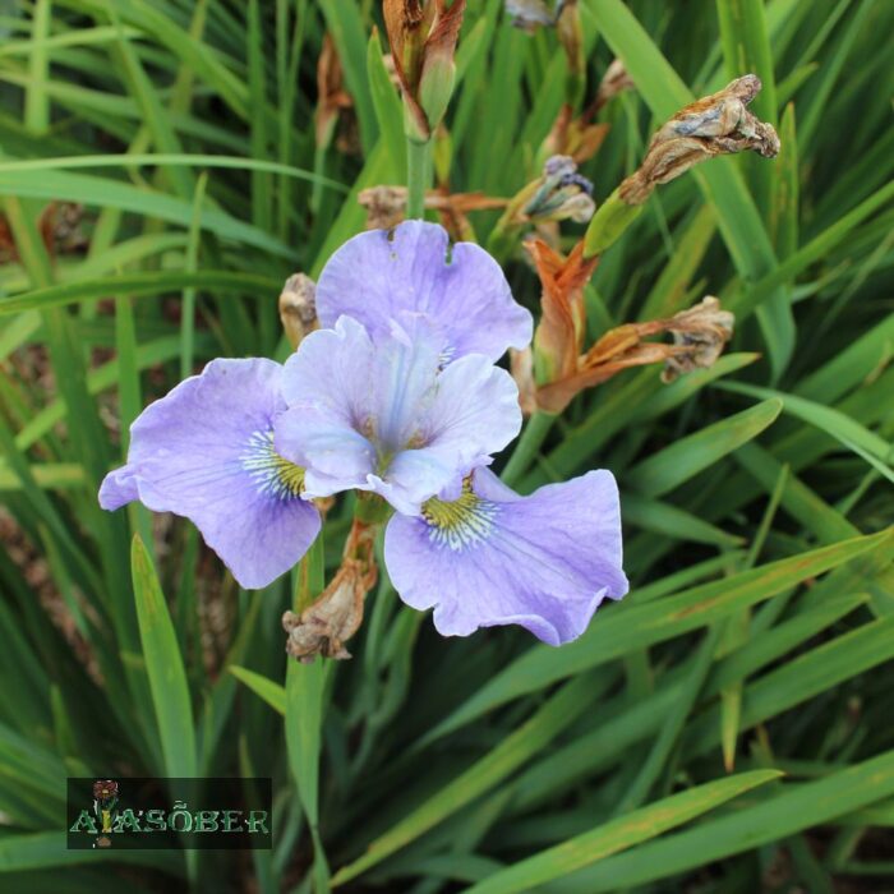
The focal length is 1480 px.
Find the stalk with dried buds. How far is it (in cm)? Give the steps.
Position in the image: (683, 153)
Endpoints: (584, 250), (760, 87)
Span in pixels = √((760 − 584)² + (250 − 87)²) = 240 px
Real span ≈ 4.5 cm
Depth = focal length × real span ÷ span in pixels = 1480 × 4.5 ÷ 240 = 27.8 cm
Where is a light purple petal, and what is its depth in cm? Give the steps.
Position in the image: (512, 556)
Endpoints: (390, 571), (620, 545)
Span in pixels = √((620 − 390)² + (571 − 545)²) = 231 px
Real span ≈ 4.3 cm
Depth = focal length × real span ÷ span in pixels = 1480 × 4.3 ÷ 231 = 27.5 cm
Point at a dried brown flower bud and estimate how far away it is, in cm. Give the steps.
Position in the image: (609, 346)
Endpoints: (512, 356), (729, 336)
Span in pixels = √((729 − 512)² + (356 − 336)²) = 218 px
Real span ≈ 4.5 cm
Depth = focal length × real span ÷ span in pixels = 1480 × 4.5 ÷ 218 = 30.6 cm
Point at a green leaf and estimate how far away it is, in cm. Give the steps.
Position in the image: (651, 627)
Endpoints: (422, 742), (885, 531)
Span in pixels = √((885 − 422)² + (742 − 531)²) = 509 px
Real span ≈ 12.0 cm
Depth = focal length × real span ÷ span in pixels = 1480 × 12.0 ÷ 509 = 34.9 cm
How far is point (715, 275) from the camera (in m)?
0.436
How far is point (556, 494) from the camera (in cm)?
28.1
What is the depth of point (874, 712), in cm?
42.8
